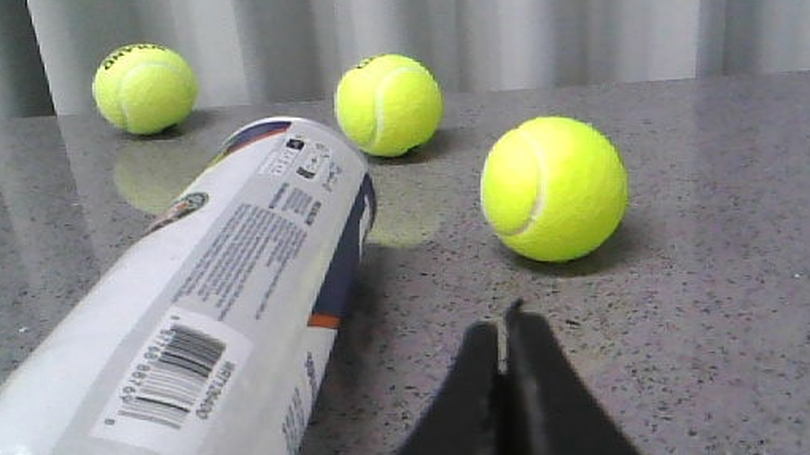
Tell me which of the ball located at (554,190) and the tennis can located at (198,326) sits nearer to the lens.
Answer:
the tennis can
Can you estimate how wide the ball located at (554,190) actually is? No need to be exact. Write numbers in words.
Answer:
seven centimetres
